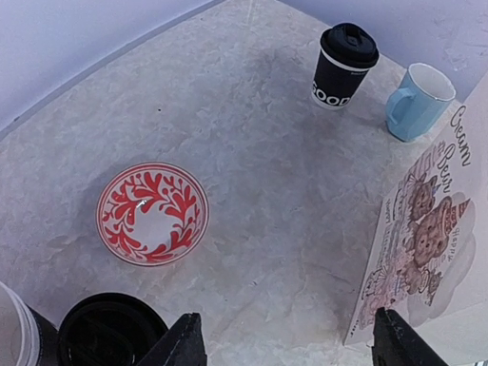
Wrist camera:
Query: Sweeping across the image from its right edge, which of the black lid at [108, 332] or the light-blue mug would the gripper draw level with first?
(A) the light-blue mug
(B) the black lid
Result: (A) the light-blue mug
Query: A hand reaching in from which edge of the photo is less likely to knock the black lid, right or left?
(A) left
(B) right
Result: (B) right
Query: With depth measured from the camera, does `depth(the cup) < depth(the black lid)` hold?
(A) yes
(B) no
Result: (B) no
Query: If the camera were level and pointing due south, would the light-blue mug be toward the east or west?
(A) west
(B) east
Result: (A) west
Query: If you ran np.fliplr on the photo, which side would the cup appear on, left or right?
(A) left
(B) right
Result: (A) left
